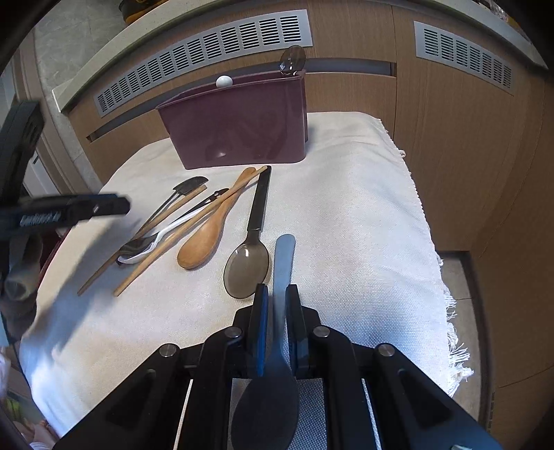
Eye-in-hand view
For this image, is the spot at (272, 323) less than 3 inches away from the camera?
No.
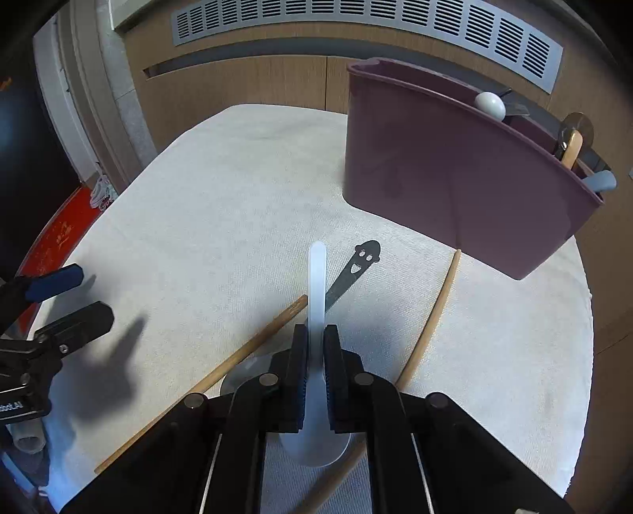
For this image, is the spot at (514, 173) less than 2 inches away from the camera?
No.
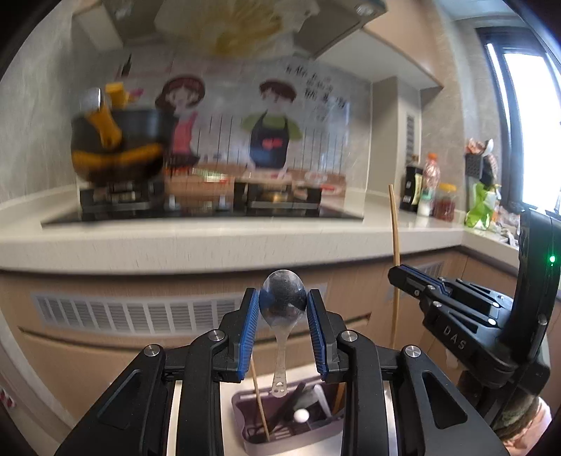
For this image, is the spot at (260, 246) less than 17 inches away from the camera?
Yes.
